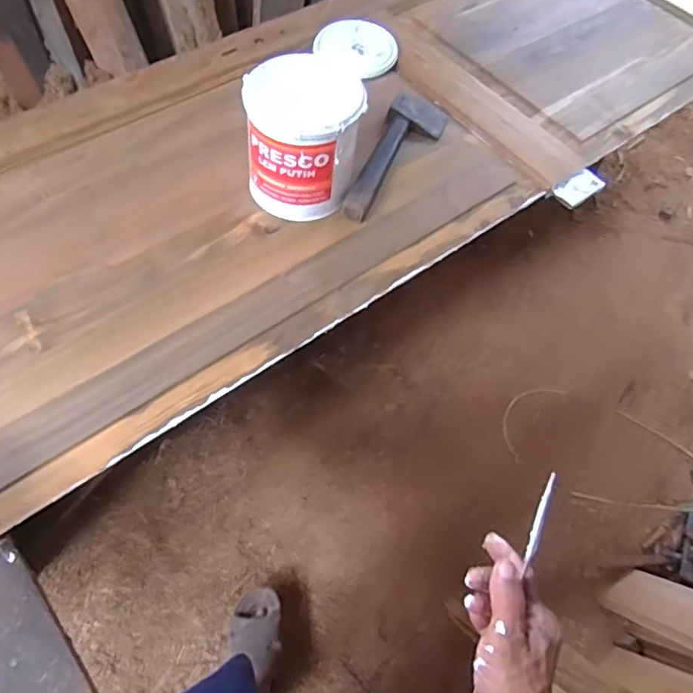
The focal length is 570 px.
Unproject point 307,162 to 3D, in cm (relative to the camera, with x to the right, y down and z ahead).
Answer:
(-5.8, -27.5, 83.3)

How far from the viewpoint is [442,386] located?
5.167 ft

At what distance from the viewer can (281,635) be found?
1.257m

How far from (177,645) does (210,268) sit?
86.0cm

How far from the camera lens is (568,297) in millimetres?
1773

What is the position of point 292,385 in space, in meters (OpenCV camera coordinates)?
(-0.145, 0.099, 1.515)

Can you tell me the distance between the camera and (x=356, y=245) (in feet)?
3.033

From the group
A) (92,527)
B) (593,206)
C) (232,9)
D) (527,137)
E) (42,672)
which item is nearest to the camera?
(42,672)

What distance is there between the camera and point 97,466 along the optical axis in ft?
2.336

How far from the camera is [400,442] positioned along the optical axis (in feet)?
4.961

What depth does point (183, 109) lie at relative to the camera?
1046mm

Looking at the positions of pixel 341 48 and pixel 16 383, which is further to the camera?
pixel 341 48

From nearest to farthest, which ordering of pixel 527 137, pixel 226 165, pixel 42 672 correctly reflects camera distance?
pixel 42 672 → pixel 226 165 → pixel 527 137

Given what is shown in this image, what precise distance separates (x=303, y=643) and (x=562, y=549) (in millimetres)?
636

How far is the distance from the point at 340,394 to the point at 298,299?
701 millimetres

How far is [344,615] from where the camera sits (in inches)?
51.45

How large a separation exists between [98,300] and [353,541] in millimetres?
870

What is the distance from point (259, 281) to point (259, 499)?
71.5 cm

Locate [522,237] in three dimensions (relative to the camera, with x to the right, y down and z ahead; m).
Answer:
(0.534, -0.338, 1.762)

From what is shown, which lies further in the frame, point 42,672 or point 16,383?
point 16,383

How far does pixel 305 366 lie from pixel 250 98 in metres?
0.832

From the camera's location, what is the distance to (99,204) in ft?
2.975
